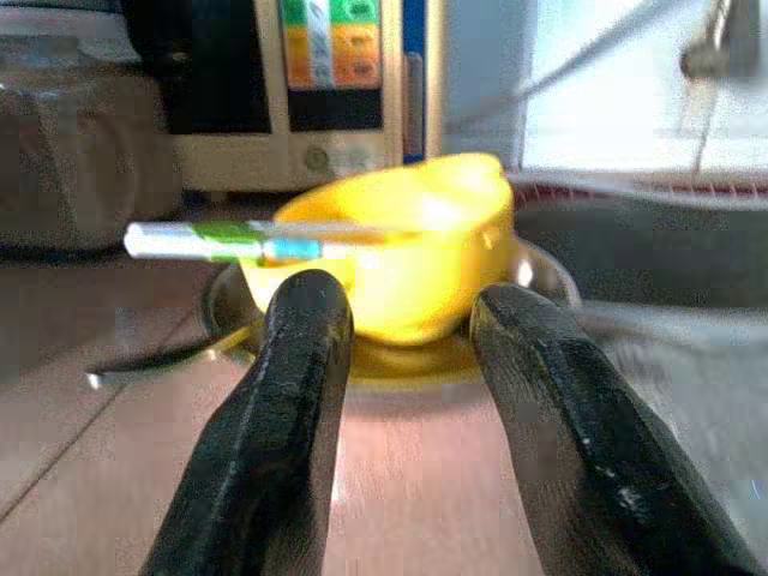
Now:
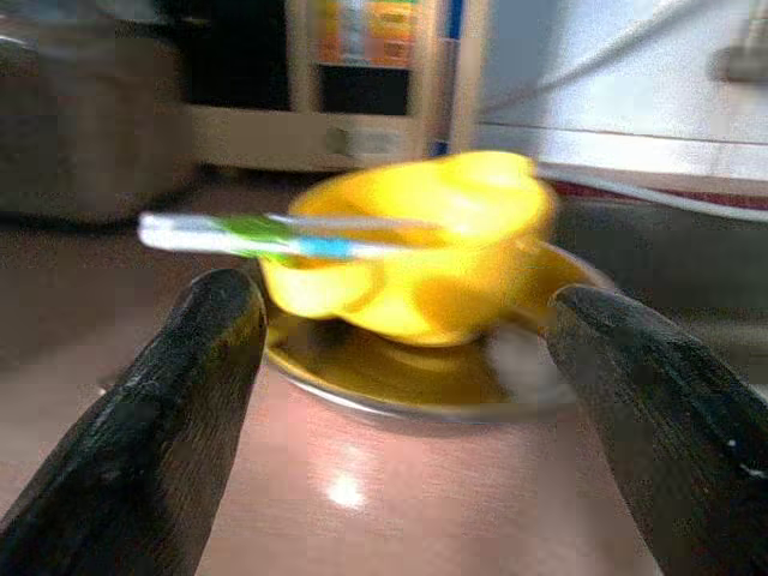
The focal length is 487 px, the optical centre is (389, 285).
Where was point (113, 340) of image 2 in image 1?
[108, 353]
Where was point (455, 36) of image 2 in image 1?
[419, 52]
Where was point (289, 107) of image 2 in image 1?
[269, 130]
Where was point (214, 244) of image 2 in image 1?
[193, 249]
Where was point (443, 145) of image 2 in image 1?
[416, 158]
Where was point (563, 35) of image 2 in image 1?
[527, 46]
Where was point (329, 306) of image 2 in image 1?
hidden
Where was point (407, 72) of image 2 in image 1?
[376, 90]
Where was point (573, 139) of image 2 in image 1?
[547, 143]
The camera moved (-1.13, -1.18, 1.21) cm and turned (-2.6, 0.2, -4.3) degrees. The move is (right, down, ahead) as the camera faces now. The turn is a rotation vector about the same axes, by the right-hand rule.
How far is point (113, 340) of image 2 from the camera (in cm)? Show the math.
Same point in image 1: (108, 353)
Lens distortion: small
Corrected for the turn = (108, 353) rotated by (2.6, -0.2, 4.3) degrees = (103, 310)
Shift in y = 310 - 340 = -30 px
Pixels from centre = 310 - 285 = 25 px
Depth = (focal length · move down - pixels from centre · move ahead) / shift = (487 · (-1.18) - 25 · 1.21) / (-30) = (-574.66 - 30.25) / (-30) = -604.91 / (-30) = 20.2 cm
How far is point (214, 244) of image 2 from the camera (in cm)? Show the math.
Same point in image 1: (193, 249)
Lens distortion: small
Corrected for the turn = (193, 249) rotated by (2.6, -0.2, 4.3) degrees = (194, 212)
Shift in y = 212 - 244 = -32 px
Pixels from centre = 212 - 285 = -73 px
Depth = (focal length · move down - pixels from centre · move ahead) / shift = (487 · (-1.18) - (-73) · 1.21) / (-32) = (-574.66 - (-88.33)) / (-32) = -486.33 / (-32) = 15.2 cm
